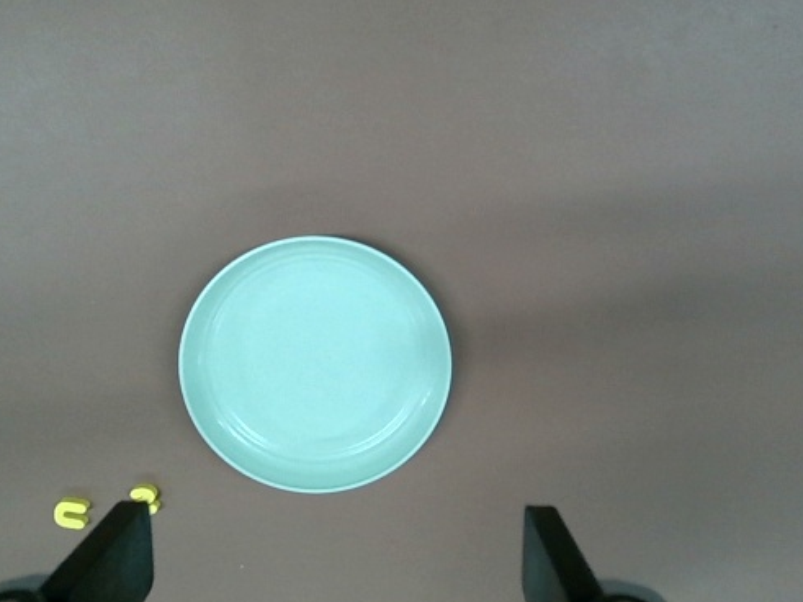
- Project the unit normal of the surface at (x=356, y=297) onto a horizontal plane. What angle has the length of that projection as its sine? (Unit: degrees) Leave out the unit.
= 1
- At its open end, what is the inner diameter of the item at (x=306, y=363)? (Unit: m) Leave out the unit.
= 0.19
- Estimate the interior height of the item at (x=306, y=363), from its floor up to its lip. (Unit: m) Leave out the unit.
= 0.02
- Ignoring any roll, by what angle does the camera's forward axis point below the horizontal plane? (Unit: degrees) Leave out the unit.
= 75
